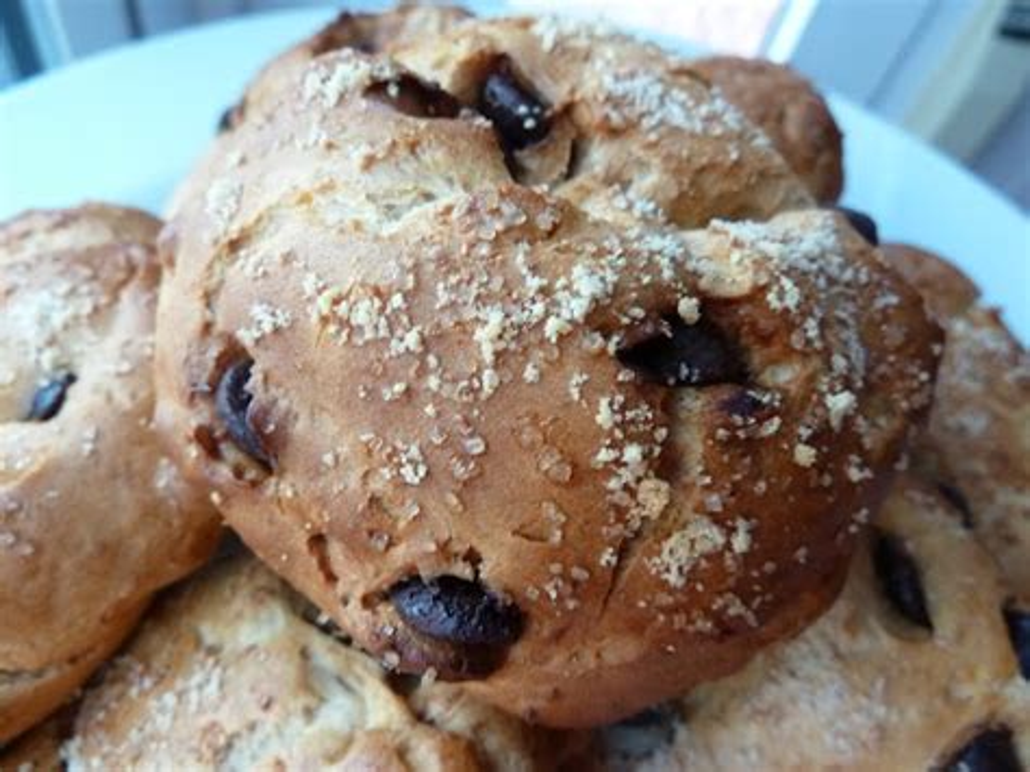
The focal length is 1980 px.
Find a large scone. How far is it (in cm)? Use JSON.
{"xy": [524, 394], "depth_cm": 19.7}
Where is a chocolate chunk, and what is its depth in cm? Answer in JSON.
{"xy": [457, 612], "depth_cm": 19.9}
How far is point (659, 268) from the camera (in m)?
0.20
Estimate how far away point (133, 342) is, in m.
0.23
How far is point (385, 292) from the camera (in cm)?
19.8
